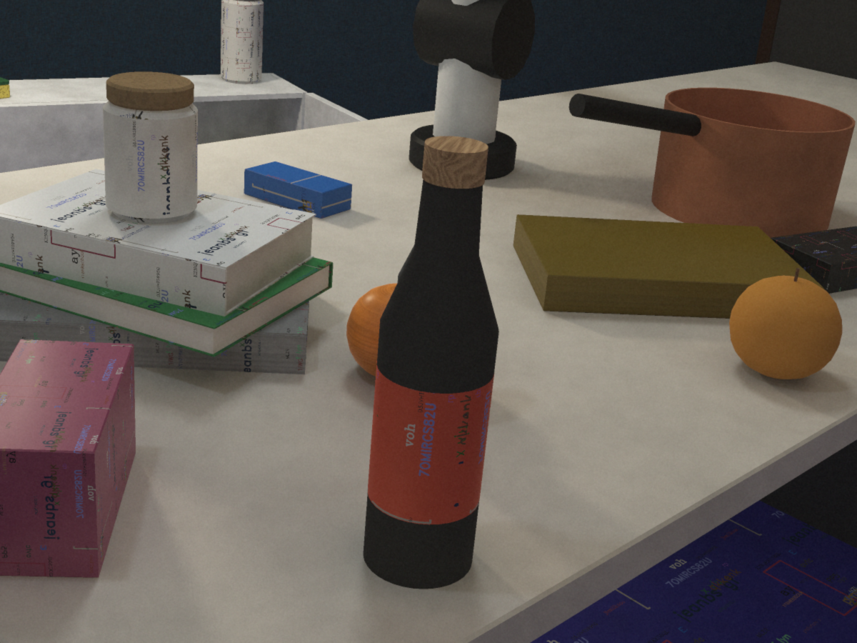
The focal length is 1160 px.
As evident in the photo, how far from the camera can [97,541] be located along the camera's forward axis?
587 millimetres

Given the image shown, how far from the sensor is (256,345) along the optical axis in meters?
0.820

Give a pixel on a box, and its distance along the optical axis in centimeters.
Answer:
[298, 188], 115.7 centimeters

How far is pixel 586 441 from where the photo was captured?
77.5cm

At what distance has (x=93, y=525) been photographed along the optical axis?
58.3 cm

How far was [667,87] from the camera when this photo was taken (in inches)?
75.34

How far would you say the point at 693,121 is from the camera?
1186 millimetres

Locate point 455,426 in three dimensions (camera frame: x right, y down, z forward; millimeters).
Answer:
(14, 52, 575)

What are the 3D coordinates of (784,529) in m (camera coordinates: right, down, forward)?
(0.731, 0.426, 2.392)

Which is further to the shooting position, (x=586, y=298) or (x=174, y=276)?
(x=586, y=298)

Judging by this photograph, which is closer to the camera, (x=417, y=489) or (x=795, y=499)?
(x=417, y=489)

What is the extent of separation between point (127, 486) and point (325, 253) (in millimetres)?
424

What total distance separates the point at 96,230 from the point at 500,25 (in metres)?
0.596

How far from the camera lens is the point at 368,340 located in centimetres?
80.1

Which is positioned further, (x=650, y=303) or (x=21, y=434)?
(x=650, y=303)

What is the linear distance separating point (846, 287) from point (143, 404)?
2.173 feet

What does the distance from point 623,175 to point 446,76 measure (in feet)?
0.819

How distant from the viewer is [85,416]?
0.599 metres
